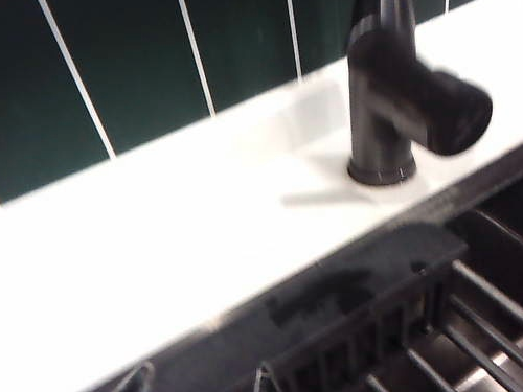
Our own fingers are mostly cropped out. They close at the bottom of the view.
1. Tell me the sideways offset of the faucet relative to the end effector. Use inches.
3.7 inches right
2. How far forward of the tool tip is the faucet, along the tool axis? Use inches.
About 7.6 inches
